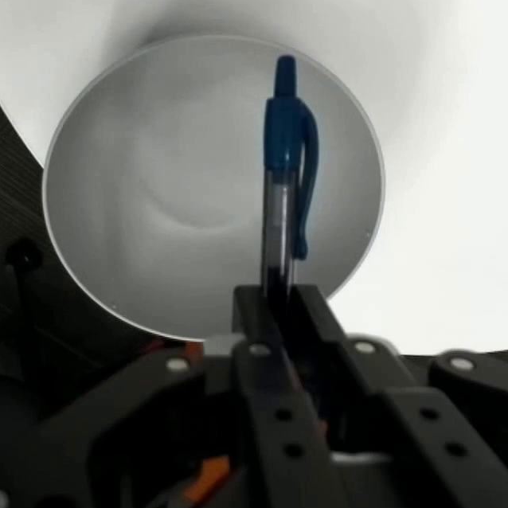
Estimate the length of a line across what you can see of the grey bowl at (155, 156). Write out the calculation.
True size ~ 16.8 cm
Edge pixels: (51, 235), (371, 126)
Size in the image = sqrt((371 - 51)**2 + (235 - 126)**2) = 338 px
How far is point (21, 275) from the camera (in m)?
1.29
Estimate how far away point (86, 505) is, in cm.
8.7
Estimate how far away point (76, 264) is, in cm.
31.7
